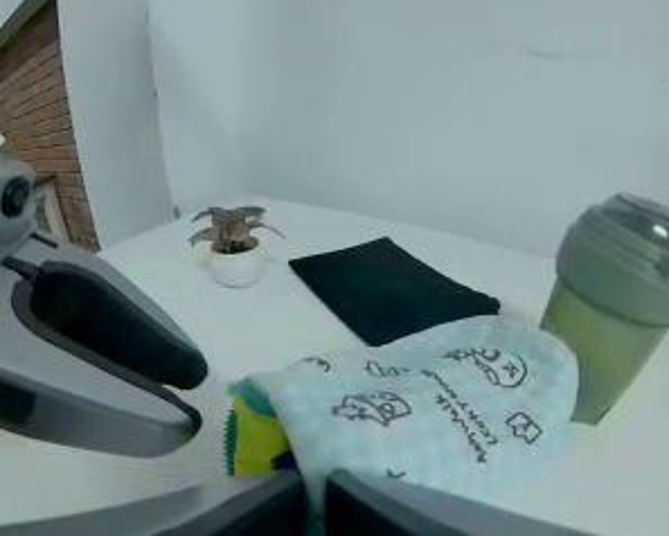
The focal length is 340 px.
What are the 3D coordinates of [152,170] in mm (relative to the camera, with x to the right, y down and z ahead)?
(-355, -198, 612)

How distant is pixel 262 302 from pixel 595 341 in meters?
0.282

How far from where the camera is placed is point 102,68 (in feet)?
1.883

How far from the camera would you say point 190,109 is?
59.6cm

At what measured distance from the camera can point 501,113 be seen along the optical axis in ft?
1.560

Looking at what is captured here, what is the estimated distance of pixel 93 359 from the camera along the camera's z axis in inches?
4.19

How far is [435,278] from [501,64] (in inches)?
13.80

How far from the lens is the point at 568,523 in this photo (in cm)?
14.2

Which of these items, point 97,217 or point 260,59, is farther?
point 97,217

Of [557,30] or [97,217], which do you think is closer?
[557,30]

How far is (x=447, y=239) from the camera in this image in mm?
499

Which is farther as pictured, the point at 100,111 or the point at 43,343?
the point at 100,111

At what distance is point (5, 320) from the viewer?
0.087 meters

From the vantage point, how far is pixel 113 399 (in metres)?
0.101

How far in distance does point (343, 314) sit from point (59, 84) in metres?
1.450

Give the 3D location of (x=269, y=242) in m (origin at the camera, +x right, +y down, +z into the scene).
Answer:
(-0.091, -0.037, 0.472)

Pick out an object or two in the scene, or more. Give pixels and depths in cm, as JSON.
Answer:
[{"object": "fabric", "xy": [309, 516], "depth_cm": 9.4}]

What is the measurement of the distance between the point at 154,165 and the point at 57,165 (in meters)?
1.048
